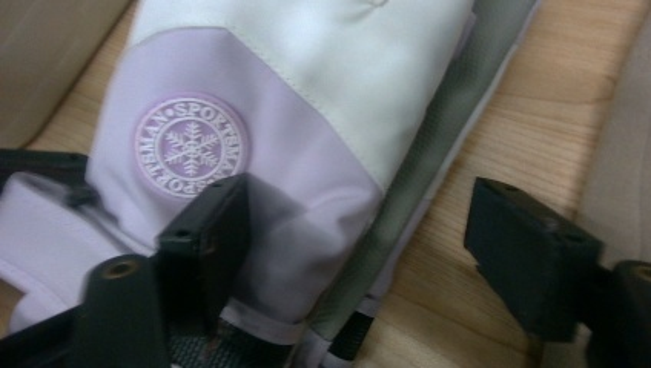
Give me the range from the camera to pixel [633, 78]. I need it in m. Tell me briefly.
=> The camera is separated from pixel [633, 78] by 0.116 metres.
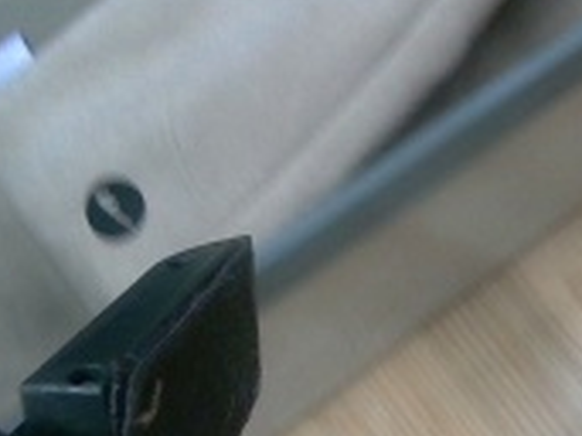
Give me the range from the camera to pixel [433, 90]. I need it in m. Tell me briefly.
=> The camera is separated from pixel [433, 90] by 0.168 metres.
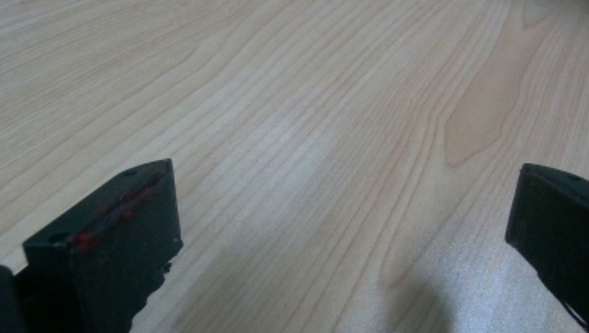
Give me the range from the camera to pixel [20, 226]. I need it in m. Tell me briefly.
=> The camera is separated from pixel [20, 226] by 0.117 metres.
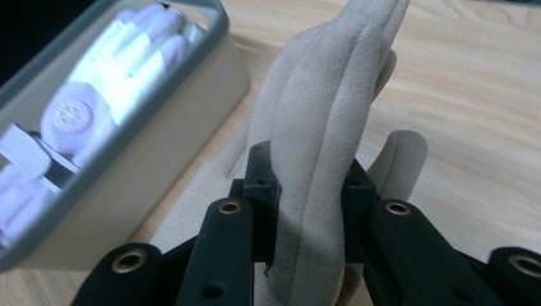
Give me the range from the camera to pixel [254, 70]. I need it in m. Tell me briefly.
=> The camera is separated from pixel [254, 70] by 0.309 metres.
